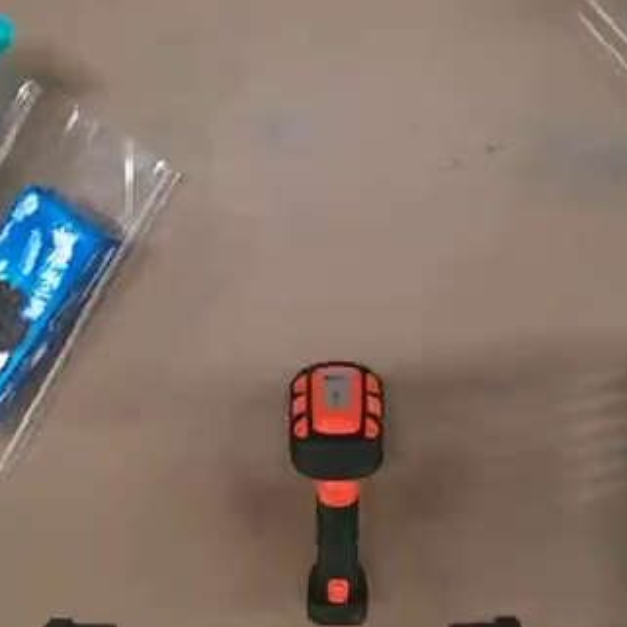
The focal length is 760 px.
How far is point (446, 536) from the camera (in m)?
0.64
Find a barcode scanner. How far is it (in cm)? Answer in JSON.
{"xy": [334, 397], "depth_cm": 55.7}
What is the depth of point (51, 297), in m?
0.51
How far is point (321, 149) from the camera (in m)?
0.57
